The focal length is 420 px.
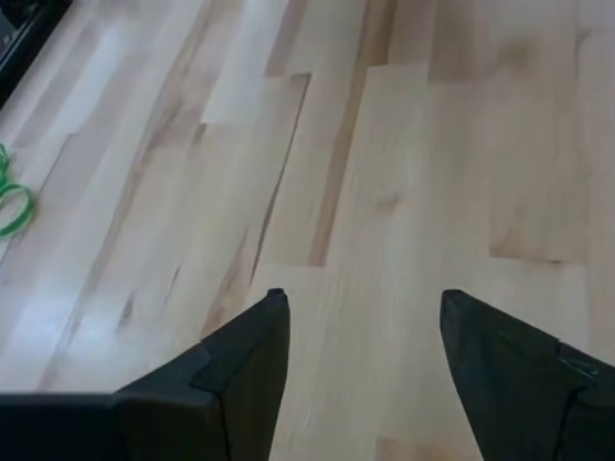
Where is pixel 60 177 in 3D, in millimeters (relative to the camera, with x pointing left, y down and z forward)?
(210, -45, 363)

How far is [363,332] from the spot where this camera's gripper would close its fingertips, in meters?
0.109

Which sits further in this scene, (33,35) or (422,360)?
(33,35)

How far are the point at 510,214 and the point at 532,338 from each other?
155 millimetres

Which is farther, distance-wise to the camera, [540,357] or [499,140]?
[499,140]

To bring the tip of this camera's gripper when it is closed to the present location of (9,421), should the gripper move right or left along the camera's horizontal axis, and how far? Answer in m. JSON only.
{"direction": "left", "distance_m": 0.042}

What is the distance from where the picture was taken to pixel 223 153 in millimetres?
307

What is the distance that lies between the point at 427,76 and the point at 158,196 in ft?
0.683

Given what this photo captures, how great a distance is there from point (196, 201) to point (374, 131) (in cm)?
13.1

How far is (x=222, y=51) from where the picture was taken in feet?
1.199

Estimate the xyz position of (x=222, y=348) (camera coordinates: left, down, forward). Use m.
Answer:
(0.015, 0.021, 0.073)

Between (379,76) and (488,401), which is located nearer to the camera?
(488,401)

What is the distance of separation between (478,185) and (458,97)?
0.066 meters

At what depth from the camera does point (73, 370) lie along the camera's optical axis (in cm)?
26.6

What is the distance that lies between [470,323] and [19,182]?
41.9 cm

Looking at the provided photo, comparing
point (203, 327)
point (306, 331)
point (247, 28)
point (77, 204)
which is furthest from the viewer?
point (247, 28)

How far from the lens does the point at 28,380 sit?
0.275 metres

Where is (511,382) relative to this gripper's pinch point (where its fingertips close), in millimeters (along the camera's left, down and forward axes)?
(-20, 7, -38)

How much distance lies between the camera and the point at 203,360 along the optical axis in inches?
2.72

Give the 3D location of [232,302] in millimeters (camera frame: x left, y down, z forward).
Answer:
(44, 43, 247)

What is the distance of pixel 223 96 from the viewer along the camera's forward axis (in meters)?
0.337

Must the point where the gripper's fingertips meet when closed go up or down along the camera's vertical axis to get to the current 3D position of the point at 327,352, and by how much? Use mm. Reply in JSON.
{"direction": "down", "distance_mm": 43}

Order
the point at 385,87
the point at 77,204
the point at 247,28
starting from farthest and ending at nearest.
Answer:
the point at 247,28 → the point at 77,204 → the point at 385,87

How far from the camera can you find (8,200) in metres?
0.374

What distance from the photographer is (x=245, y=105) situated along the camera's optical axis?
0.323 metres

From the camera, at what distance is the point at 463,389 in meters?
0.091

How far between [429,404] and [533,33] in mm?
236
